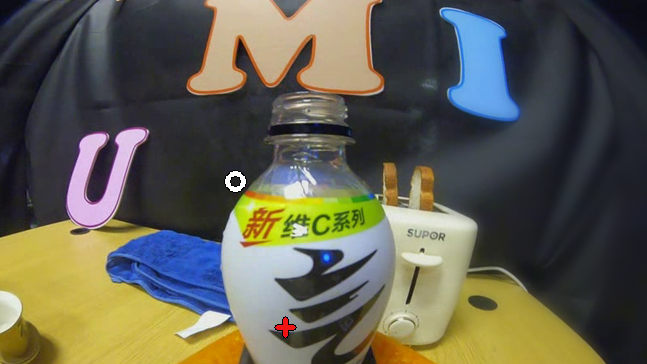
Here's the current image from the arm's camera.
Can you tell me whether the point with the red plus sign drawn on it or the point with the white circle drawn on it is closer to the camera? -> the point with the red plus sign drawn on it
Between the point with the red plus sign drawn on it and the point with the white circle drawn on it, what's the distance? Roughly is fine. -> 20 inches
